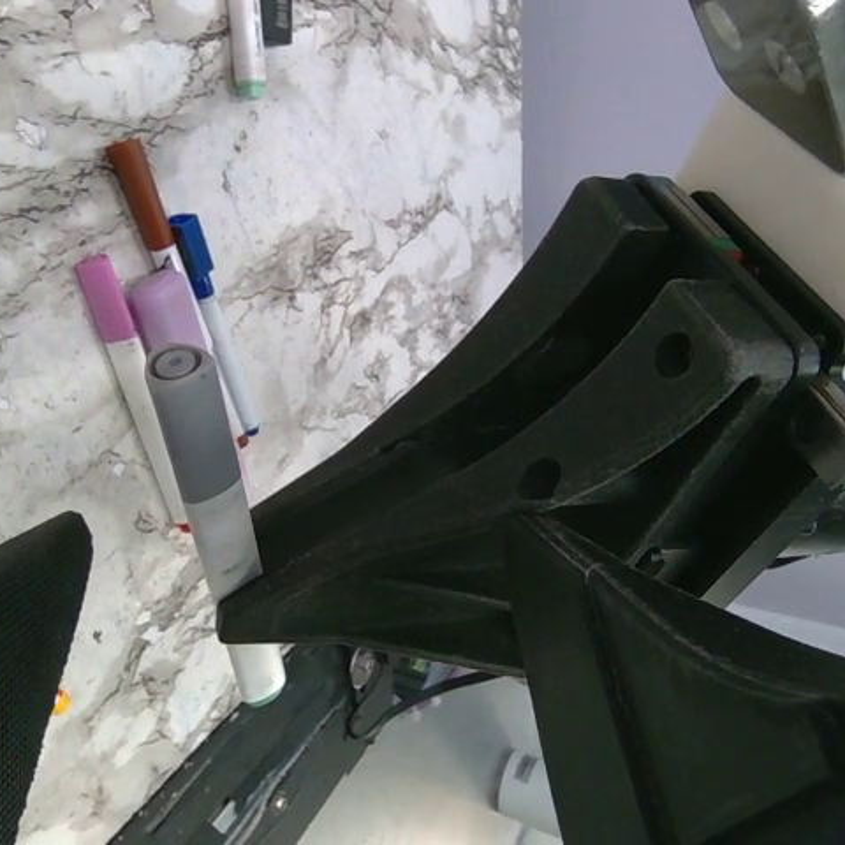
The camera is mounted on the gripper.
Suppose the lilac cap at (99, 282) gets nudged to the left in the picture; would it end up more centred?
no
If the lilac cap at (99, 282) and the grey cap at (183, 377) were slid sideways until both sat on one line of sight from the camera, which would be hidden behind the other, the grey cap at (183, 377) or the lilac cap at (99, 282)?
the lilac cap
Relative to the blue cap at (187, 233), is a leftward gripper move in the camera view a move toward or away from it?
toward
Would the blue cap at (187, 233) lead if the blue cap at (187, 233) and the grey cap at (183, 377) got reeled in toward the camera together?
no
